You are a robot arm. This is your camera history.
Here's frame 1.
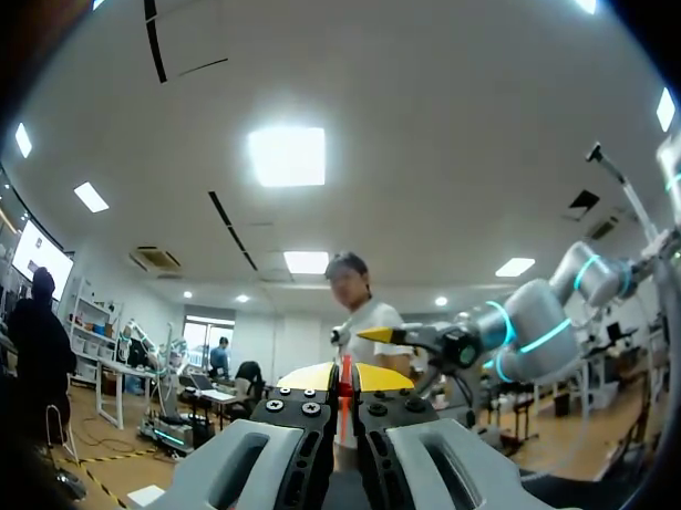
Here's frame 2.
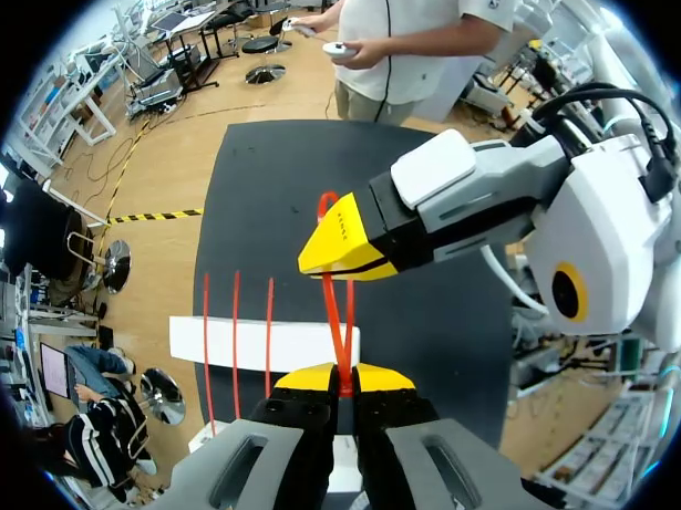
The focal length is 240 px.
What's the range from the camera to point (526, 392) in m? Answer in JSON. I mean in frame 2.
{"result_m": 0.78}
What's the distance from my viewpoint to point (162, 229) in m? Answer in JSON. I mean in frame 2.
{"result_m": 1.17}
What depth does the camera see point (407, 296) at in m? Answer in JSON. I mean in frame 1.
{"result_m": 4.36}
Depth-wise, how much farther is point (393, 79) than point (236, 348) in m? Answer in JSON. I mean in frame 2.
{"result_m": 0.21}
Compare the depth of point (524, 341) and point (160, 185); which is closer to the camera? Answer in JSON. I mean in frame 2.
{"result": "point (524, 341)"}
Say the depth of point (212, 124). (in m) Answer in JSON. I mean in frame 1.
{"result_m": 1.43}
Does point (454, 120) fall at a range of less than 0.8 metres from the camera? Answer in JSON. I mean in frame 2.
{"result": false}
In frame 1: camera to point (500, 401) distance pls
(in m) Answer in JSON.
{"result_m": 2.67}
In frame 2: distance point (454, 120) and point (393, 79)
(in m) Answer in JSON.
{"result_m": 1.60}
